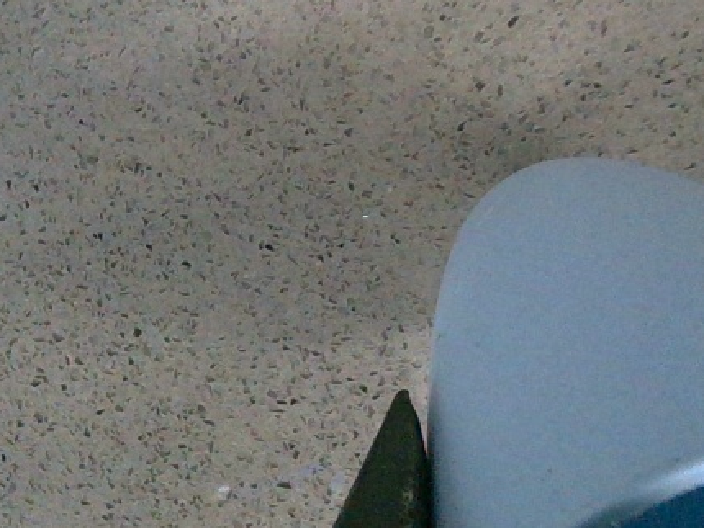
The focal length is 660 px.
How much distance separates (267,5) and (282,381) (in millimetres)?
114

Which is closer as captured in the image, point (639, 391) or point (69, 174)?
point (639, 391)

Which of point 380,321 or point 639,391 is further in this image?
point 380,321

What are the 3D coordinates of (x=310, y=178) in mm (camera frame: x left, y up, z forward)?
(12, 25, 197)

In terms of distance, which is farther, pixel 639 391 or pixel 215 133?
pixel 215 133

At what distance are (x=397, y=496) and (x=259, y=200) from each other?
0.448ft

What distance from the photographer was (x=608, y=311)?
0.243 ft

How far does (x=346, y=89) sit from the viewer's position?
197mm

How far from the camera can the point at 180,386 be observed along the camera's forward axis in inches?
7.80

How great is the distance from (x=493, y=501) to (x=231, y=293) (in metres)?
0.14

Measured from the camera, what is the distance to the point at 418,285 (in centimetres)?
19.5

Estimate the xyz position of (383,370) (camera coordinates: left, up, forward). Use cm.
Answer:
(-1.0, -3.2, 19.5)

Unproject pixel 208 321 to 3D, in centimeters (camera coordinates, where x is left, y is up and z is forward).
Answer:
(4.3, -1.7, 19.8)

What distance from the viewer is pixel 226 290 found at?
0.20m

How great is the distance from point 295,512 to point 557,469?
0.494ft

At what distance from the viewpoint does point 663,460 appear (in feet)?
0.18

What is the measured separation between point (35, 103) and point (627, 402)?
0.652 ft

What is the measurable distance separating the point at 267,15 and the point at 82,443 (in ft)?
0.47

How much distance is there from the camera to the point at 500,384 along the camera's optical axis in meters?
0.08

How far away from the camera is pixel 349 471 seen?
0.642ft

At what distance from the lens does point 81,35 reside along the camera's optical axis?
203mm
